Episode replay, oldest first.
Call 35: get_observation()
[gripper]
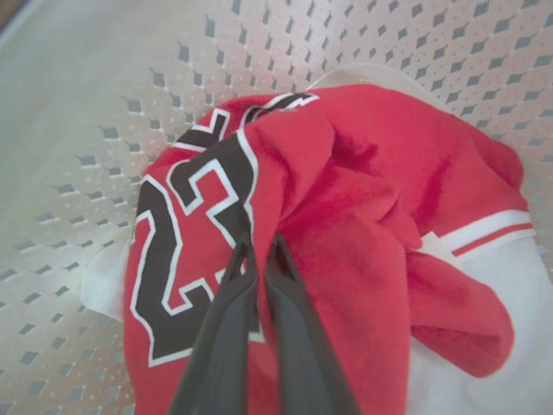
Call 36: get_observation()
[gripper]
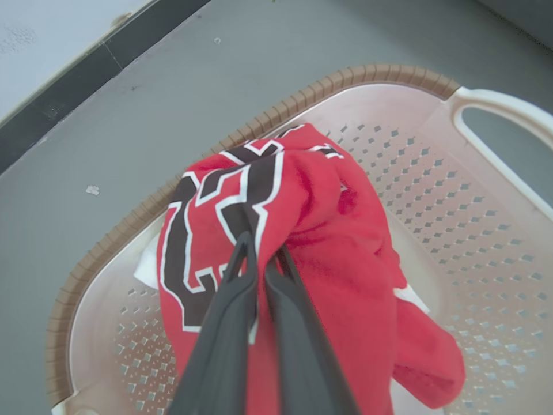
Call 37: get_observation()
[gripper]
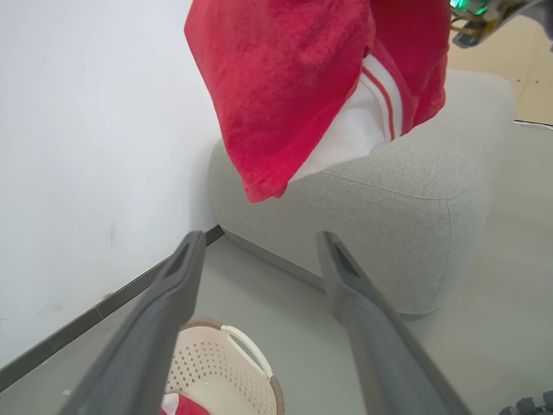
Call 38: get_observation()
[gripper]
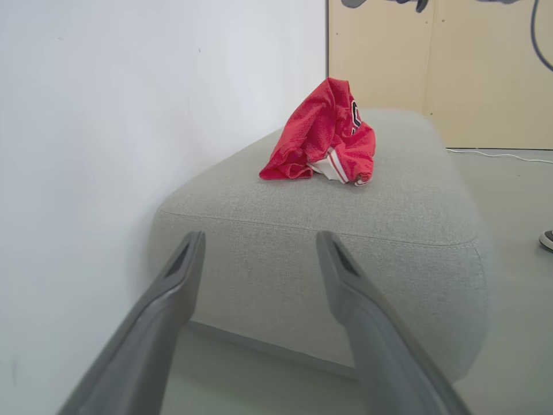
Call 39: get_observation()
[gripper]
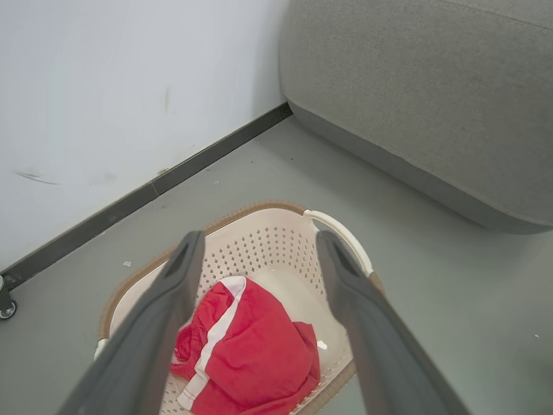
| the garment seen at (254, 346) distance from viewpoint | 14.0 in |
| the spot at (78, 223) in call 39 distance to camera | 20.5 in |
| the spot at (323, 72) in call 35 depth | 6.4 in |
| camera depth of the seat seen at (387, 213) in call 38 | 14.4 in |
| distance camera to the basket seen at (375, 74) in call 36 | 6.3 in |
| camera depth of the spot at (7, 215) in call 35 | 3.2 in |
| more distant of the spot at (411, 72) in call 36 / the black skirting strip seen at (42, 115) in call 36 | the black skirting strip seen at (42, 115) in call 36 |
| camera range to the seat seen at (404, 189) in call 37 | 16.6 in |
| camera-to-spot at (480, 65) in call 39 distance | 12.5 in |
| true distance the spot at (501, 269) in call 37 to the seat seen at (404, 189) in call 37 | 20.3 in |
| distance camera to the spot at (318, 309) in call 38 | 15.3 in |
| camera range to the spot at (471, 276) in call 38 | 13.0 in |
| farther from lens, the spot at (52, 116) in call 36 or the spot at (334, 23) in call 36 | the spot at (334, 23) in call 36 |
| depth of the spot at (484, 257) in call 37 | 29.7 in |
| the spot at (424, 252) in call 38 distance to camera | 13.2 in |
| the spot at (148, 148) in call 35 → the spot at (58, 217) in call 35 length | 1.7 in |
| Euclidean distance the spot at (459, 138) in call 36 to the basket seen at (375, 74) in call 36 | 2.4 in |
